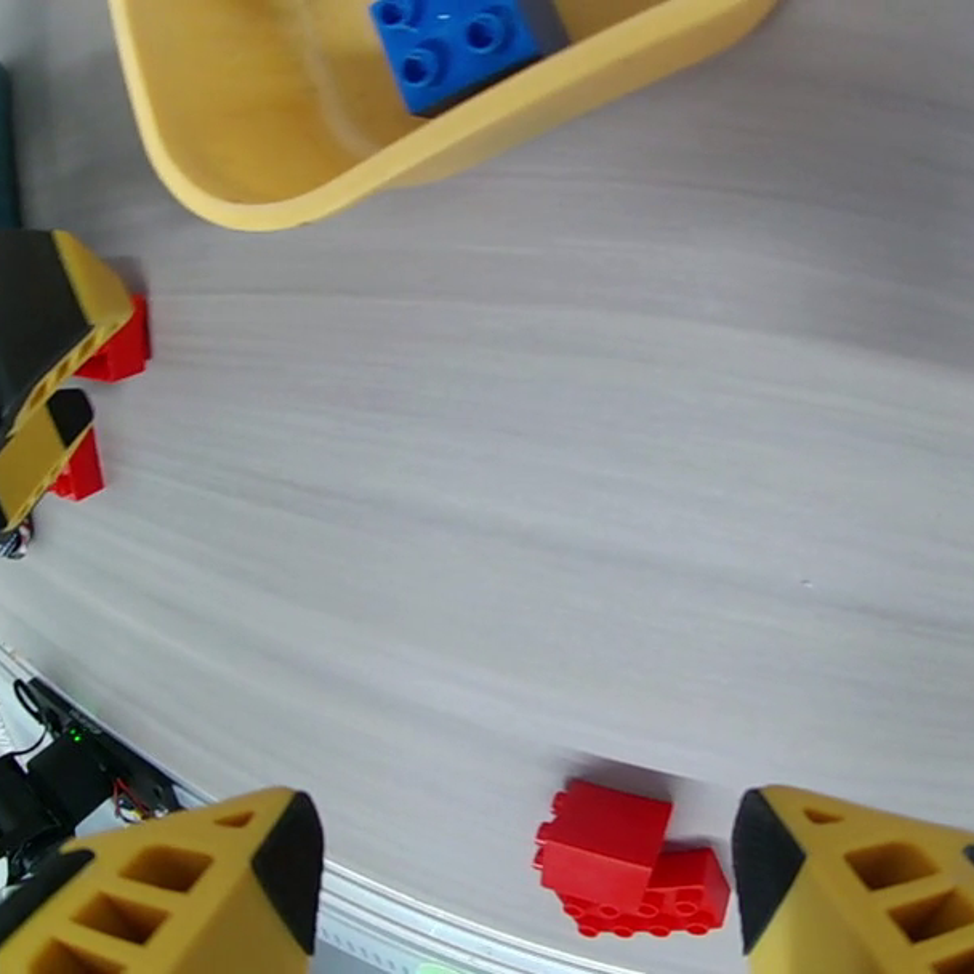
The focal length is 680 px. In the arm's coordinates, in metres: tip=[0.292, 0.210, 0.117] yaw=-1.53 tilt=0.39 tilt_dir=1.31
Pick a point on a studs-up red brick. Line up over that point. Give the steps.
Studs-up red brick: pixel (612, 873)
Going straight down, the gripper lands at: (684, 546)
Offset right in the picture ≈ -0.006 m
Offset up in the picture ≈ -0.112 m
Picture right, in the arm's axes = (cos(yaw), sin(yaw)) = (cos(-1.53), sin(-1.53)) = (0.041, -0.999)
Picture up, in the arm's axes = (-sin(yaw), cos(yaw)) = (0.999, 0.041)
Move = offset right × picture right + offset up × picture up = -0.006 × (0.041, -0.999) + (-0.112) × (0.999, 0.041) = (-0.112, 0.001) m
New position = tip + move = (0.292, 0.210) + (-0.112, 0.001) = (0.180, 0.211) m
Length of the move = √((-0.112)² + 0.001²) = 0.112 m
Lined up to begin with (within 0.02 m)? 0.112 ≥ 0.02, so no
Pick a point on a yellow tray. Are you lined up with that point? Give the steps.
Yellow tray: pixel (273, 124)
Going straight down, the gripper lands at: (684, 546)
Offset right in the picture ≈ -0.103 m
Offset up in the picture ≈ 0.117 m
Picture right, in the arm's axes = (cos(yaw), sin(yaw)) = (cos(-1.53), sin(-1.53)) = (0.041, -0.999)
Picture up, in the arm's axes = (-sin(yaw), cos(yaw)) = (0.999, 0.041)
Move = offset right × picture right + offset up × picture up = -0.103 × (0.041, -0.999) + 0.117 × (0.999, 0.041) = (0.113, 0.108) m
New position = tip + move = (0.292, 0.210) + (0.113, 0.108) = (0.405, 0.318) m
Length of the move = √(0.113² + 0.108²) = 0.156 m
Lined up (within 0.02 m)? 0.156 ≥ 0.02, so no
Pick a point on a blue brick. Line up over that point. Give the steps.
Blue brick: pixel (447, 48)
Going straight down, the gripper lands at: (684, 546)
Offset right in the picture ≈ -0.044 m
Offset up in the picture ≈ 0.123 m
Picture right, in the arm's axes = (cos(yaw), sin(yaw)) = (cos(-1.53), sin(-1.53)) = (0.041, -0.999)
Picture up, in the arm's axes = (-sin(yaw), cos(yaw)) = (0.999, 0.041)
Move = offset right × picture right + offset up × picture up = -0.044 × (0.041, -0.999) + 0.123 × (0.999, 0.041) = (0.121, 0.049) m
New position = tip + move = (0.292, 0.210) + (0.121, 0.049) = (0.413, 0.259) m
Length of the move = √(0.121² + 0.049²) = 0.131 m
Lined up to begin with (within 0.02 m)? 0.131 ≥ 0.02, so no
